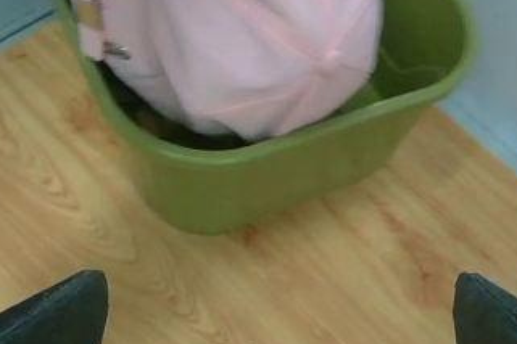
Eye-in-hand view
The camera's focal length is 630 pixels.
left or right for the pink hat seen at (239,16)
Left.
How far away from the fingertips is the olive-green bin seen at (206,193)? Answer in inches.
11.5 in.
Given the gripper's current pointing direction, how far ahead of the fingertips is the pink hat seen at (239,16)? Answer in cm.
20.6 cm.
